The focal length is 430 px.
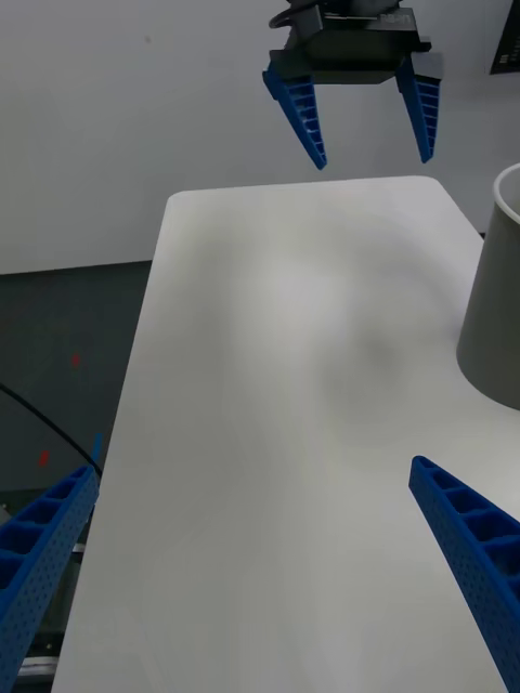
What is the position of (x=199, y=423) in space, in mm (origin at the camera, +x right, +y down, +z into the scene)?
(-61, 81, 466)

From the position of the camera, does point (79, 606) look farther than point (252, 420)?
No

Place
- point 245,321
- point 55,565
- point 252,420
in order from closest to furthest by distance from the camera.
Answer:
point 55,565
point 252,420
point 245,321

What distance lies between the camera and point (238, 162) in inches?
67.50

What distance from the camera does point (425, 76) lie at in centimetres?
37.2

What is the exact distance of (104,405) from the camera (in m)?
1.459

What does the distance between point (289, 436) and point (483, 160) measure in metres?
1.972

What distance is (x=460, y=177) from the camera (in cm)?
192.2

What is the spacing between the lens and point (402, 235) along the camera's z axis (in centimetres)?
74.2

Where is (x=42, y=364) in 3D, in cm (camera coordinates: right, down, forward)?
(-80.3, 5.5, 159.9)

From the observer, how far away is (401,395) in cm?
49.5

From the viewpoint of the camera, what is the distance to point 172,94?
4.825ft

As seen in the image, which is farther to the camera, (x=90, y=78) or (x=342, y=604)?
(x=90, y=78)

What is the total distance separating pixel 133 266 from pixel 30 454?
97.4 centimetres

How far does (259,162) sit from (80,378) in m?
1.100

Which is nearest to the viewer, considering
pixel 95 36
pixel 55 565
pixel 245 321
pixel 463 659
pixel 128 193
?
pixel 55 565

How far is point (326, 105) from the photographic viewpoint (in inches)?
62.62

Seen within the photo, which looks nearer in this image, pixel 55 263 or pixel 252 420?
pixel 252 420

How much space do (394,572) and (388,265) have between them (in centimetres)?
45.8

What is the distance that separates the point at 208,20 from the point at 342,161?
73.8cm

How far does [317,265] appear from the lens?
680 mm

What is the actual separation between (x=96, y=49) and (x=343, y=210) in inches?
42.73

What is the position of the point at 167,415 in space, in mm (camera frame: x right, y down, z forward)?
(-97, 72, 472)
